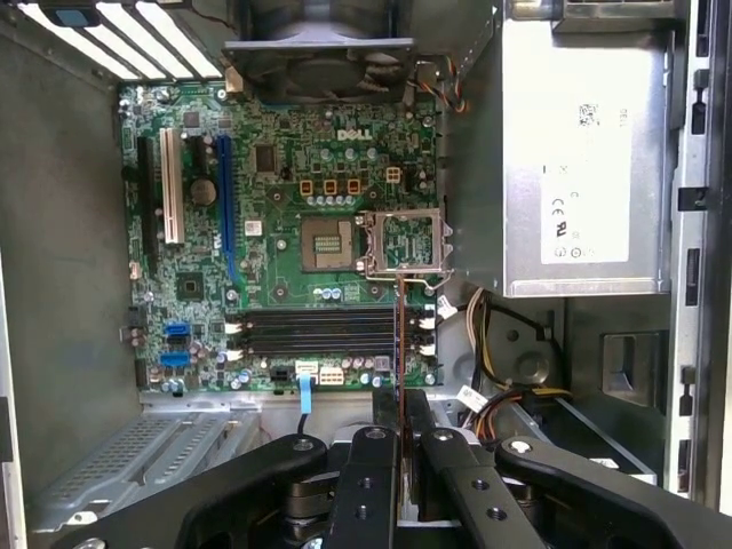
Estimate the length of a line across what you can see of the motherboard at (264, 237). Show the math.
Actual size: about 24.2 cm
Edges: (130, 240), (441, 234)
Size in the image = sqrt((441 - 130)^2 + (240 - 234)^2) = 311 px
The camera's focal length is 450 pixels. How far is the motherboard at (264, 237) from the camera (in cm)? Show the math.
Depth = focal length * actual size / size in the image = 450 * 24.2 / 311 = 35.0 cm
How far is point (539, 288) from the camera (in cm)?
21.7
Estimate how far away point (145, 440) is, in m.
0.32
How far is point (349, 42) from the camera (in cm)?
20.5
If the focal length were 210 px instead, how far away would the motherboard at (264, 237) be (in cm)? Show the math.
Depth = focal length * actual size / size in the image = 210 * 24.2 / 311 = 16.3 cm
